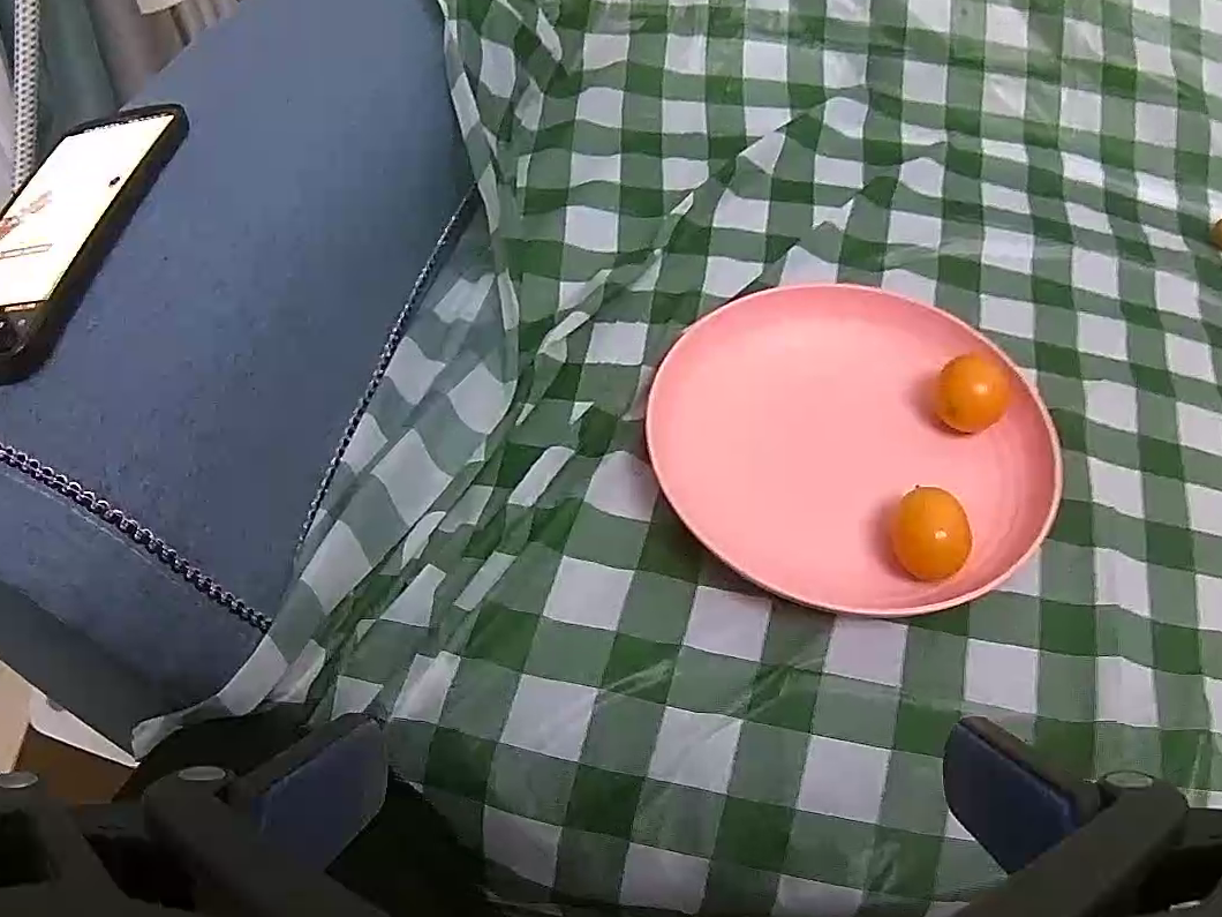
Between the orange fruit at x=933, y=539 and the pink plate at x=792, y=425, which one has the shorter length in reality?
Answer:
orange fruit
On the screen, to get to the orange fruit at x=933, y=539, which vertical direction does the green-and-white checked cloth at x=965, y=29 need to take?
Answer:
down
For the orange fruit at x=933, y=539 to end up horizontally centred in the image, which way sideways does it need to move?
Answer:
left
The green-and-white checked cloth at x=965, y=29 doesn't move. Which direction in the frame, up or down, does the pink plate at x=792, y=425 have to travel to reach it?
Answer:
up
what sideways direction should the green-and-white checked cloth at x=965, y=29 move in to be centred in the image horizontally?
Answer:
left
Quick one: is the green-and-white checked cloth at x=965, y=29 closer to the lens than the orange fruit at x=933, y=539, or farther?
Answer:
farther
